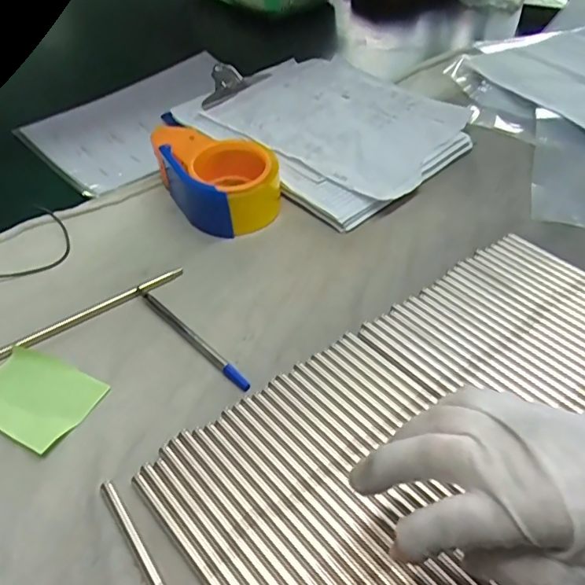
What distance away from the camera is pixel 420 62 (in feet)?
2.845

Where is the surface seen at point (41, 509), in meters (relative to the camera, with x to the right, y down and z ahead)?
(-0.157, 0.136, 0.326)

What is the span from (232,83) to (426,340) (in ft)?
1.629

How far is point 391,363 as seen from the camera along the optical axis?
15.36 inches

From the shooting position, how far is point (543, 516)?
203 mm

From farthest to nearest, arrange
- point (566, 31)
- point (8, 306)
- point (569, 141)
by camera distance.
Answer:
point (566, 31) > point (569, 141) > point (8, 306)

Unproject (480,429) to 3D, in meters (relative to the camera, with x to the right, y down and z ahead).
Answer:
(0.083, 0.061, 0.231)

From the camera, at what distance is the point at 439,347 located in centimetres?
39.8

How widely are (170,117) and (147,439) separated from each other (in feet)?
1.523

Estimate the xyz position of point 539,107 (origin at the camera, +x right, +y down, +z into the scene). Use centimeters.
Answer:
(31.1, -23.3, 65.7)

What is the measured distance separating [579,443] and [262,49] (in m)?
1.052

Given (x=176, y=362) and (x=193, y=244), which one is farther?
(x=193, y=244)

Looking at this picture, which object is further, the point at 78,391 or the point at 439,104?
the point at 439,104

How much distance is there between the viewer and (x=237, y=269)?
478mm

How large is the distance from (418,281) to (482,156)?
232mm

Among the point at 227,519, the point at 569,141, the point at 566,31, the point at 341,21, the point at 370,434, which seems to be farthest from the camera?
the point at 341,21

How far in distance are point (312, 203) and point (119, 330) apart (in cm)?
22.8

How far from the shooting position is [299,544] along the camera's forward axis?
303 mm

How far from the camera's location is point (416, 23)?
1.178m

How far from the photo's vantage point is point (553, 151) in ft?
1.983

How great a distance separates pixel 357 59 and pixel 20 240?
689 mm

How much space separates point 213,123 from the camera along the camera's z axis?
656 millimetres

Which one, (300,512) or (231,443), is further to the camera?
(231,443)
